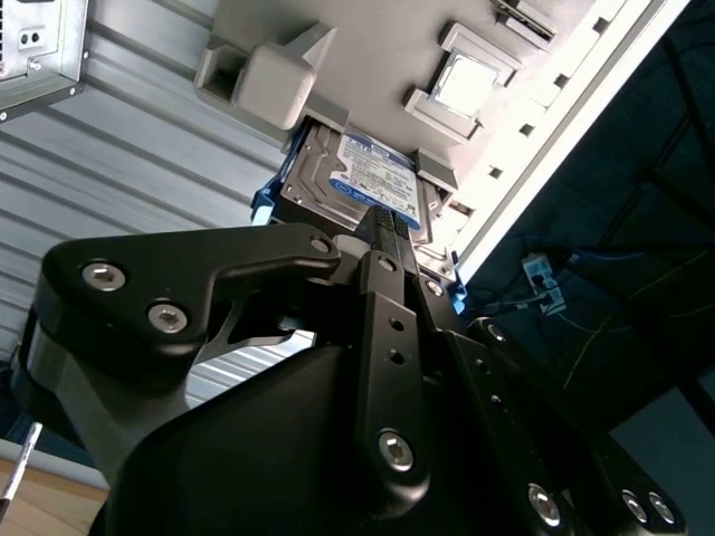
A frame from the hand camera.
Find a grey holder block. Give the pixel, then the depth in cm.
=> (269, 78), 19.1 cm
Locate the disk and estimate the distance from the camera (cm).
=> (355, 180), 25.9 cm
Give me the range from the camera to the spot at (187, 335). Report lengths in cm. Digits only.
=> 6.9
I want to know how far the spot at (569, 348) is from the camera. Report lengths in cm. Digits only.
=> 151.8
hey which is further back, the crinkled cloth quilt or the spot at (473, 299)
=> crinkled cloth quilt not visible
